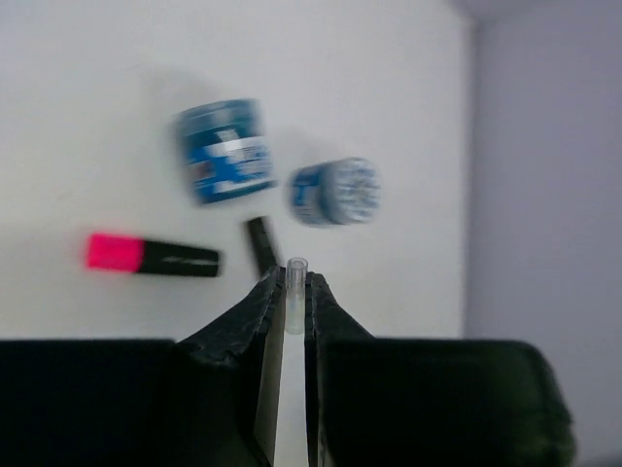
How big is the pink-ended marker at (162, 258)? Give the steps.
Physical size: about 10.2 cm
Opposite edges: (87, 249), (219, 266)
Size in the image = sqrt((219 - 87)^2 + (266 - 249)^2) = 133 px
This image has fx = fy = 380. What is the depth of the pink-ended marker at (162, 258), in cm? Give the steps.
Distance from the camera = focal length * physical size / size in the image = 380 * 10.2 / 133 = 29.1 cm
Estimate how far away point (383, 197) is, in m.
0.52
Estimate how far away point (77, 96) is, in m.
0.27
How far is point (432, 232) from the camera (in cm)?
60.5
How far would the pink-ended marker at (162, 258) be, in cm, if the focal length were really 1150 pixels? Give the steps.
Distance from the camera = focal length * physical size / size in the image = 1150 * 10.2 / 133 = 88.2 cm
